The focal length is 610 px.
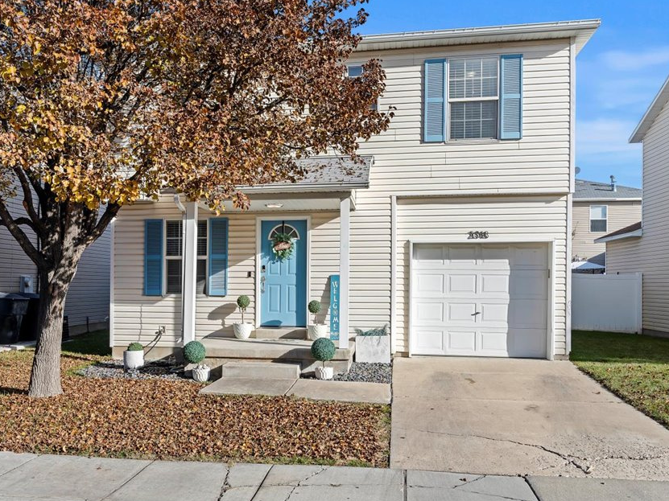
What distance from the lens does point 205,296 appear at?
38.3ft

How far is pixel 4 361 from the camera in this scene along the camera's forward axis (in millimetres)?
10946

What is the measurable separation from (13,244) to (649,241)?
1739 cm

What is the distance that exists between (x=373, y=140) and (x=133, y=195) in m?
6.05

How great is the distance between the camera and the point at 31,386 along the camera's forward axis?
26.0 ft

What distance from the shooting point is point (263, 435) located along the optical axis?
6460 millimetres

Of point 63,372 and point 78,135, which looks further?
point 63,372

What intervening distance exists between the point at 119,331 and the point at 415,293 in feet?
19.0

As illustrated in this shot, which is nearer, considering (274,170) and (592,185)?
(274,170)

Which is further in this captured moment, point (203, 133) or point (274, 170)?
point (274, 170)

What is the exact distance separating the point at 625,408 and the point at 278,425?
4.43m

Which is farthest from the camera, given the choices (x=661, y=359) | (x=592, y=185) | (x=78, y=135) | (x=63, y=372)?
(x=592, y=185)

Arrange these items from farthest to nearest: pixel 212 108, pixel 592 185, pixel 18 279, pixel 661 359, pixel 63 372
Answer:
pixel 592 185 → pixel 18 279 → pixel 661 359 → pixel 63 372 → pixel 212 108

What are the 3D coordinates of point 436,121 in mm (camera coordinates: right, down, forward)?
(1891, -2410, 11636)

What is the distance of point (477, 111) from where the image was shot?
11.6 meters

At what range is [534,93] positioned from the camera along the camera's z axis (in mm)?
11485

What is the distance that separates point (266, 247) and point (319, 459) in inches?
247

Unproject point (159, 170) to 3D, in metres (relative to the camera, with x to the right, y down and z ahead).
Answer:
(-1.96, -0.89, 6.70)

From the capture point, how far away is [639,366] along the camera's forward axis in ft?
34.8

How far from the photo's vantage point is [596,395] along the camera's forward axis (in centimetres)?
874

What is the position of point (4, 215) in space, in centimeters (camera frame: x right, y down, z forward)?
(-432, -46, 767)

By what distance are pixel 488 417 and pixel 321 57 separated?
4852mm

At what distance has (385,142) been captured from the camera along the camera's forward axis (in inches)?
462
